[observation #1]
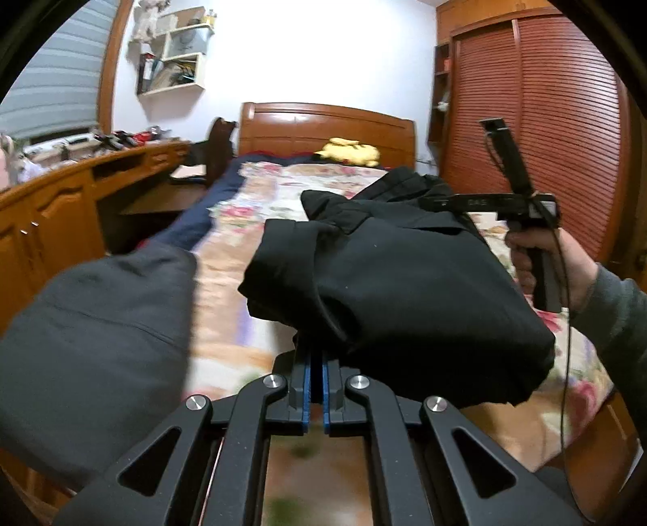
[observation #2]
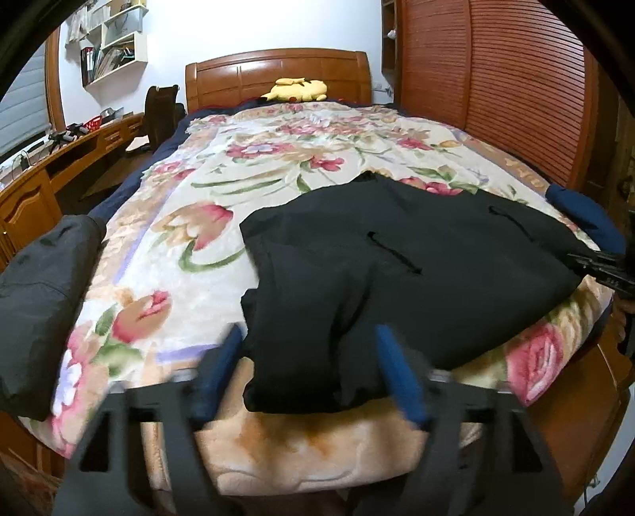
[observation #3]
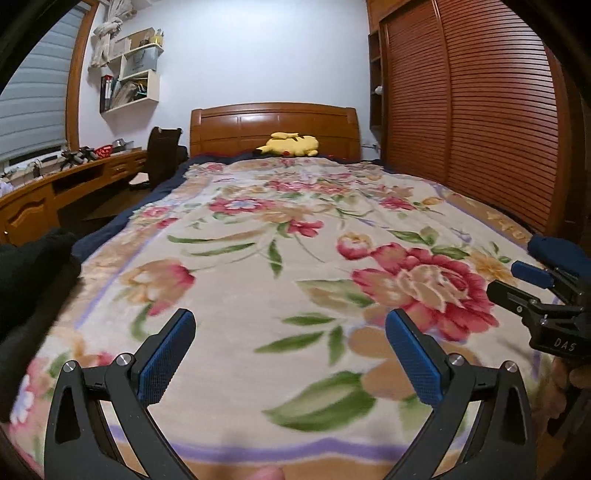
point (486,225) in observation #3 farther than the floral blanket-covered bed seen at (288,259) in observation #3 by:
0.1 m
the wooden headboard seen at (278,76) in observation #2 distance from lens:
1.4 m
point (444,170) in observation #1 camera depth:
1.6 m
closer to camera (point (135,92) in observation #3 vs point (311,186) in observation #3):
Point (311,186) in observation #3
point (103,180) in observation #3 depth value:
1.0 m
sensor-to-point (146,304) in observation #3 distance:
0.3 m
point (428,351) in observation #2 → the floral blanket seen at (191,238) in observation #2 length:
0.3 m
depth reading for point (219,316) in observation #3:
0.3 m
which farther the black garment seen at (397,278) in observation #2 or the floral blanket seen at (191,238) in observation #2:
The floral blanket
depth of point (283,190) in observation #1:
1.0 m
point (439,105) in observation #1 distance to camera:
1.5 m
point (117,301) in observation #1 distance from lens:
0.2 m
